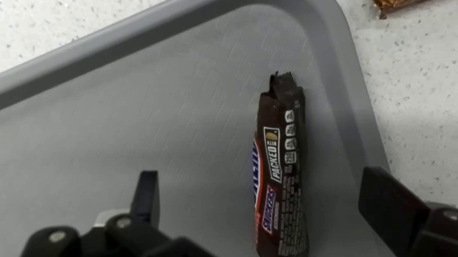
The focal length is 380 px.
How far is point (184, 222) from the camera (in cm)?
27.6
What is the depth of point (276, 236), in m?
0.248
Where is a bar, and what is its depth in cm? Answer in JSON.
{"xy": [283, 166], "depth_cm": 23.1}
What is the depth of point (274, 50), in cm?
24.5
